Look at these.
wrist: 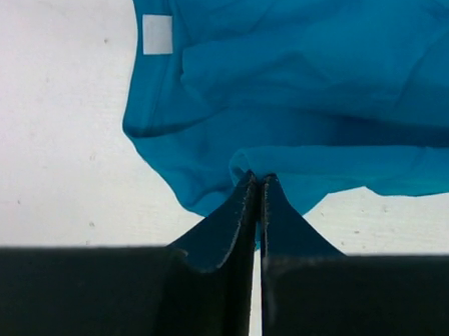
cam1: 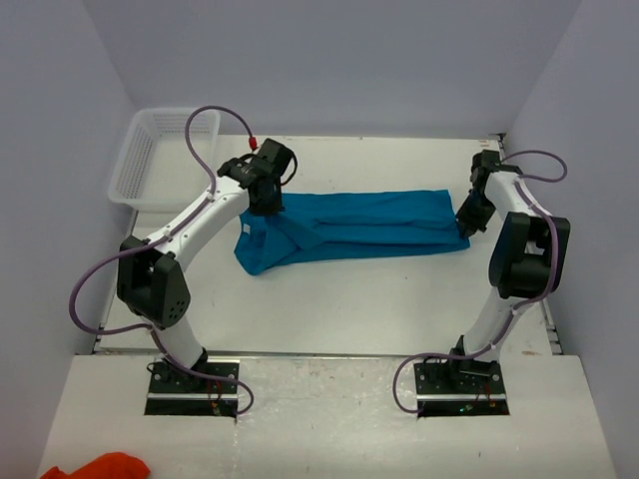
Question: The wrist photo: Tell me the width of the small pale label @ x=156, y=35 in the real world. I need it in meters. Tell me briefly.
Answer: 0.019 m wide.

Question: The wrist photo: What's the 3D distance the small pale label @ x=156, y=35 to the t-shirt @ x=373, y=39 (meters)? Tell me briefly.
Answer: Looks like 0.144 m.

